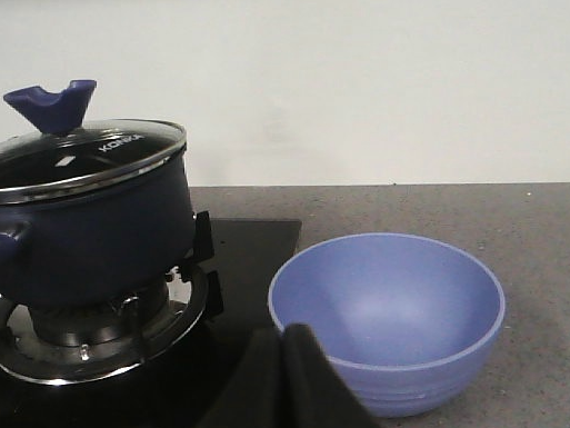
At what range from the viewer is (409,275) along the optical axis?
1.385 feet

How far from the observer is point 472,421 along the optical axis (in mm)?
346

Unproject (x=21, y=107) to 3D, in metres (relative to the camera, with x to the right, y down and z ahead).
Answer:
(-0.183, -0.074, 0.382)

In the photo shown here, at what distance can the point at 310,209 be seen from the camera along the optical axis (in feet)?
2.06

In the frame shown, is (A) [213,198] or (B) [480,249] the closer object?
(B) [480,249]

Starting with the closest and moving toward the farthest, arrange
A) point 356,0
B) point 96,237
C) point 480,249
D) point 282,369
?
point 282,369
point 96,237
point 480,249
point 356,0

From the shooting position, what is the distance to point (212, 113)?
66.8 cm

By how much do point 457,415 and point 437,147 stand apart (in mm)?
370

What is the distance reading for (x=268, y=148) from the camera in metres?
0.68

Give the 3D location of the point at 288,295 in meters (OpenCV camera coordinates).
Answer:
(0.002, 0.058, 0.384)

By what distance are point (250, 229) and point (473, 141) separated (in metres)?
0.28

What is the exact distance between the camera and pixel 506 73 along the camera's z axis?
599 mm

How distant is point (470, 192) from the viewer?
0.63 metres

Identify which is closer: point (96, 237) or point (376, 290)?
point (96, 237)

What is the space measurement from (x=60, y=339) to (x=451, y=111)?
0.47 m

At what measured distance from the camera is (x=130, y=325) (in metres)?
0.41

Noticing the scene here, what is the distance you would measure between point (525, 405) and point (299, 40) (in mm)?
433

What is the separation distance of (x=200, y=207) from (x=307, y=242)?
161mm

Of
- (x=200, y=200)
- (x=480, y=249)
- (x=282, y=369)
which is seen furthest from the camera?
(x=200, y=200)

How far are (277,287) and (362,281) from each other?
0.09 m

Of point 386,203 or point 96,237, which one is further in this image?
point 386,203

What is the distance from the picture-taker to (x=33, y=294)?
372 mm

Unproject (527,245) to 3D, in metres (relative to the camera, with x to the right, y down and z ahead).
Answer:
(0.234, 0.030, 0.527)
